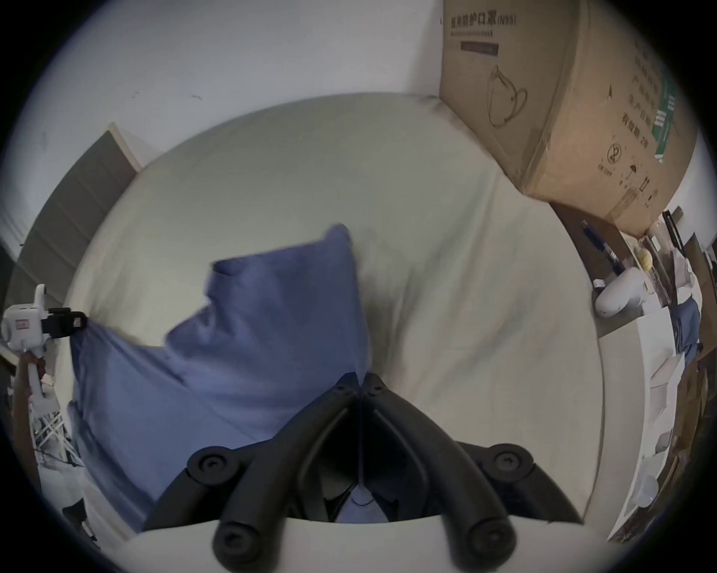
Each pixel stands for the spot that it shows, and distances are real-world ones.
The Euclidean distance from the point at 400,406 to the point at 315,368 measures 9.1 centimetres.
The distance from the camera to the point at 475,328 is 15.8 centimetres.
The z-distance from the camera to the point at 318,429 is 6.3 centimetres.
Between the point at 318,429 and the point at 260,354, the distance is 11.4 centimetres.
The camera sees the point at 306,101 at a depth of 50.9 centimetres.
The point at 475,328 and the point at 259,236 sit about 23.7 centimetres from each other.
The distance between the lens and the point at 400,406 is 7.5 centimetres.
